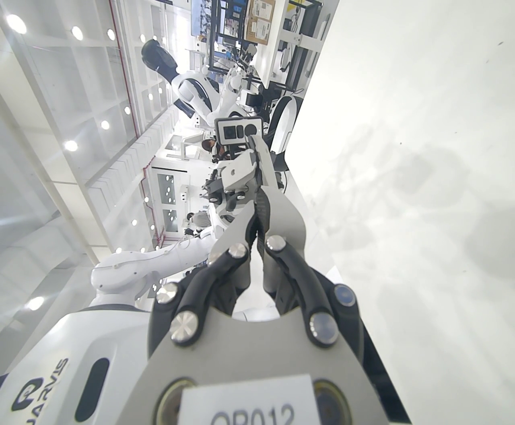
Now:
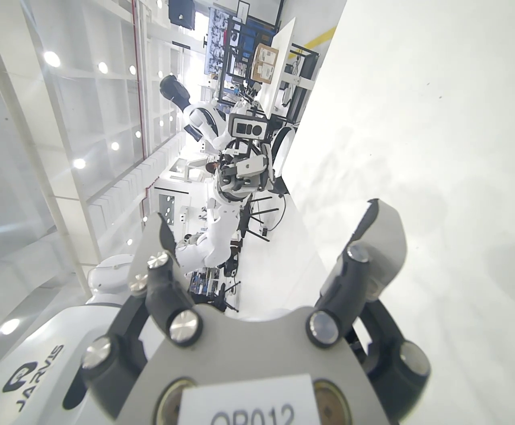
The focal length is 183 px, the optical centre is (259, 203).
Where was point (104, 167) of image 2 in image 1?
[97, 148]
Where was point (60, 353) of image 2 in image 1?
[65, 368]
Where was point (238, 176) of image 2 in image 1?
moved
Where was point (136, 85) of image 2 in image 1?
[117, 52]
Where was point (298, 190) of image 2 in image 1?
[302, 179]
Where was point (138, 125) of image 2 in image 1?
[126, 100]
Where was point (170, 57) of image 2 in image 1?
[151, 16]
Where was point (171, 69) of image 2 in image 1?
[154, 31]
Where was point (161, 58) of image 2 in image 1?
[142, 17]
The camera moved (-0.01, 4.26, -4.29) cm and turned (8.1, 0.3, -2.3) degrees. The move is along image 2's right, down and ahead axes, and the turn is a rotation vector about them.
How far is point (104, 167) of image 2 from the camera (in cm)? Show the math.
Same point in image 1: (97, 148)
Lens distortion: small
With the camera's turn undone = (97, 148) rotated by (-8.1, -0.3, 2.3) degrees = (103, 169)
Parallax in y = 169 - 167 = 2 px, too small to triangulate
Depth ≈ 454.4 cm
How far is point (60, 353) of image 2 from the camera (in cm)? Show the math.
Same point in image 1: (65, 368)
Lens distortion: too large to triangulate
Depth ≈ 28.6 cm
